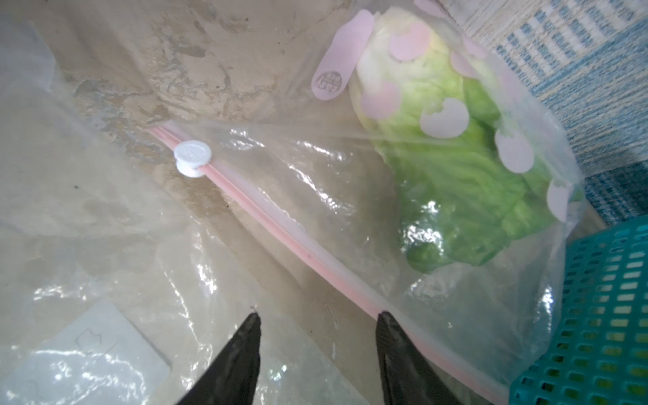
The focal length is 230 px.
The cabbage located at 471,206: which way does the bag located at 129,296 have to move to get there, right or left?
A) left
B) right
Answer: B
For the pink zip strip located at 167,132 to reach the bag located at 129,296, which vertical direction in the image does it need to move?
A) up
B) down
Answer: B
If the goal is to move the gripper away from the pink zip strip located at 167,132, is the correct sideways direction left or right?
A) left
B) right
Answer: B
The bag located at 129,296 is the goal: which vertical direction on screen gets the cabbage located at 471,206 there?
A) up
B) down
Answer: B
